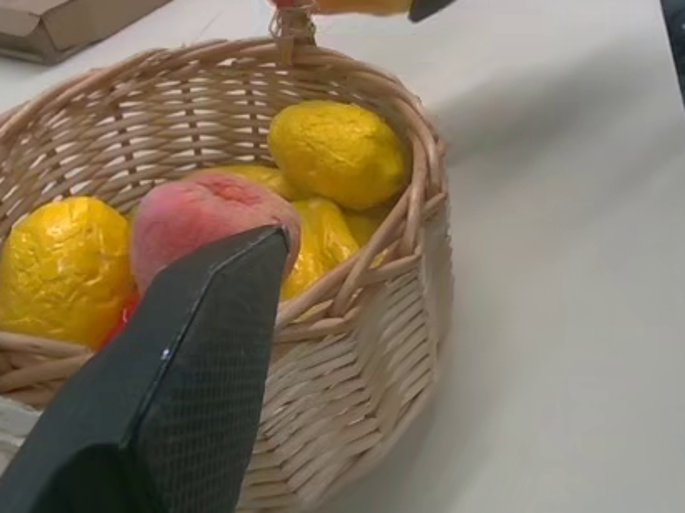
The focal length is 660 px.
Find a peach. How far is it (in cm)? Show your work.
Pixel: (184, 215)
Edges: (133, 237), (298, 219)
Size in the image = sqrt((298 - 133)**2 + (237 - 219)**2) = 166 px
Physical size ~ 5.6 cm
Distance = focal length * physical size / size in the image = 660 * 5.6 / 166 = 22.3 cm
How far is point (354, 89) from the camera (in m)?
0.308
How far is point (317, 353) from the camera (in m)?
0.189
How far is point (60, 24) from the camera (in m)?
0.575
